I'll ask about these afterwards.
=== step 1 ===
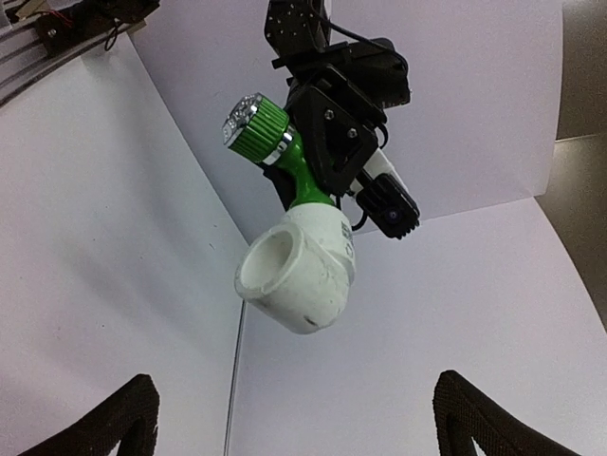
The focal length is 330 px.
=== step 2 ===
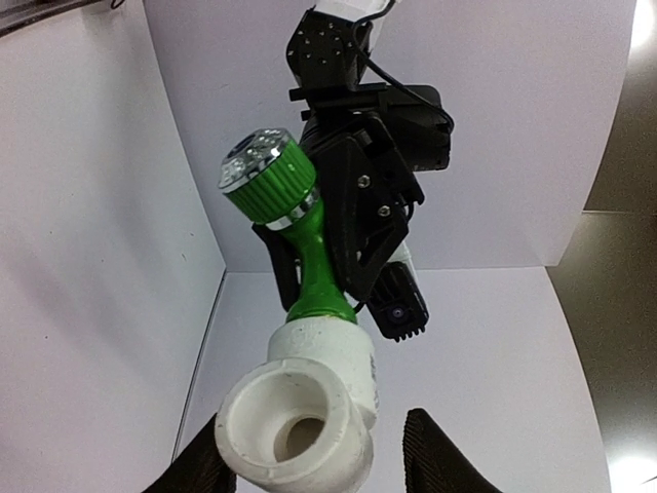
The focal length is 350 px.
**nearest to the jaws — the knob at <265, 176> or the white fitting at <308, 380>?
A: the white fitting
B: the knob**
A

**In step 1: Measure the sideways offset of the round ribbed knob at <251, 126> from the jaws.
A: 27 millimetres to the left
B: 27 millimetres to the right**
A

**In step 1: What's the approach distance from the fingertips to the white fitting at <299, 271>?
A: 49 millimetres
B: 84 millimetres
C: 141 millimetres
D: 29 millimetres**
D

